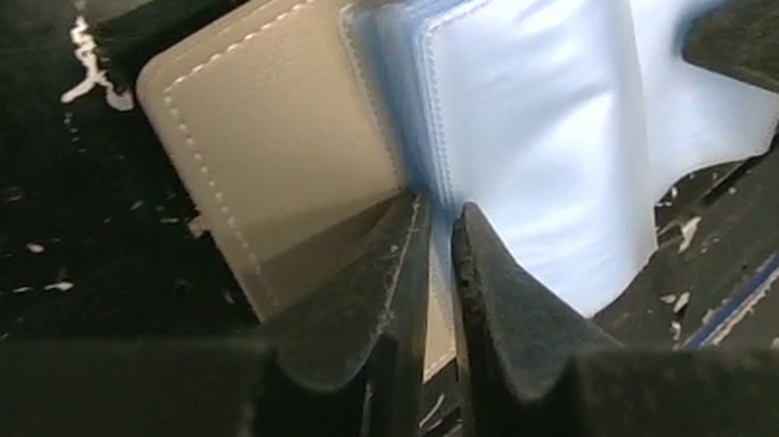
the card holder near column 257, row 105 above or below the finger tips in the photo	above
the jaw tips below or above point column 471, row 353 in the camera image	above
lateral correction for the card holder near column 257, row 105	0.029m to the left
